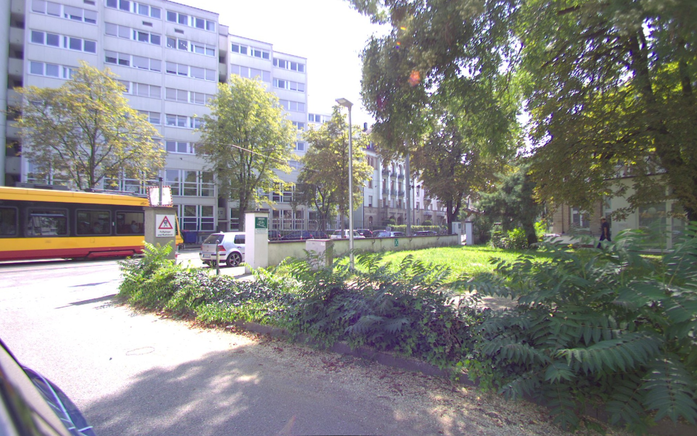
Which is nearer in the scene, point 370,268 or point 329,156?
point 370,268

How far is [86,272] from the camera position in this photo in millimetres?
13036

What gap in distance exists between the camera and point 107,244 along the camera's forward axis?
59.8 feet

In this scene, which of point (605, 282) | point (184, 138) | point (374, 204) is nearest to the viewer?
point (605, 282)

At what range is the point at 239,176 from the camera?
39.1 m

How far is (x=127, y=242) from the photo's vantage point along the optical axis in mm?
18997

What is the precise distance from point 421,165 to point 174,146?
26322 mm

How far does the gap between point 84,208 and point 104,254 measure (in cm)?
244

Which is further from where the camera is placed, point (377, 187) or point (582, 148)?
point (377, 187)

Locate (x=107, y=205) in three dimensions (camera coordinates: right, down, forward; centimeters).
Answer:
(-1198, -57, 1841)

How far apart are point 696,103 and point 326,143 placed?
1585cm

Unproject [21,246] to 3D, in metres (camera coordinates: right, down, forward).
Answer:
(-13.84, 1.27, 15.61)

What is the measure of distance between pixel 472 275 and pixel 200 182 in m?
37.1

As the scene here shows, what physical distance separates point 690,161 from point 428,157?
2117cm

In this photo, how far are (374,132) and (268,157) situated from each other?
3057 cm

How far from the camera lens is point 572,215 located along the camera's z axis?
23528 millimetres

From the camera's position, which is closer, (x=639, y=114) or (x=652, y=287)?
(x=652, y=287)

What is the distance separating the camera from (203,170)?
133 ft

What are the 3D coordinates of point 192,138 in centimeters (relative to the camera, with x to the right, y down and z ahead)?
(-1659, -833, 3997)

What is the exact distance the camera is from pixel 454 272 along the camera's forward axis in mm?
9269

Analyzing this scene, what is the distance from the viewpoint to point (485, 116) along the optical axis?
4834mm

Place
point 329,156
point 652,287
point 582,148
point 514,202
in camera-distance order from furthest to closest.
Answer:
point 329,156, point 514,202, point 582,148, point 652,287

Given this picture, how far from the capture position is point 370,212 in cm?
6548
